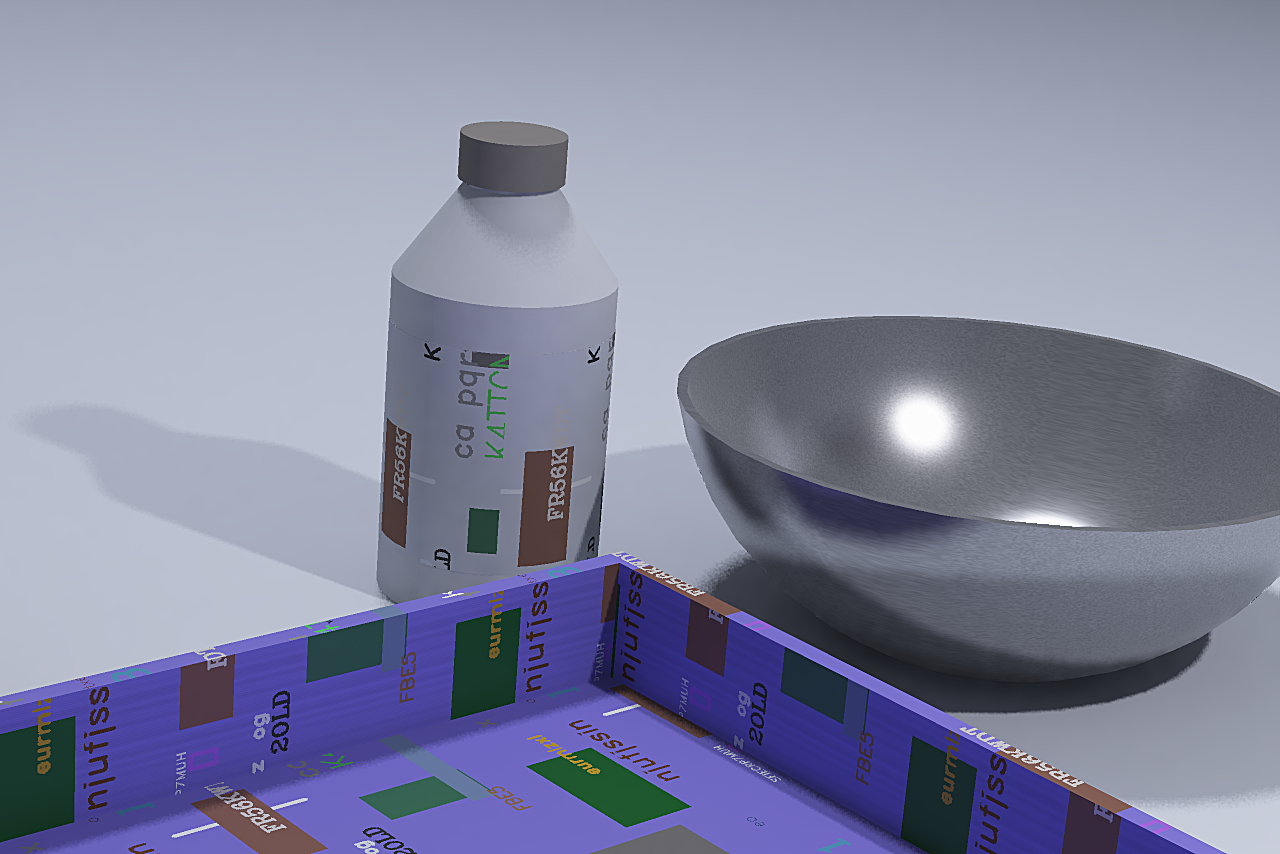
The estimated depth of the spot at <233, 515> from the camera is 82.9 cm.
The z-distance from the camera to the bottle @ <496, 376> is 74.0 cm.
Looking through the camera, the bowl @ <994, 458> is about 85.4 cm away.
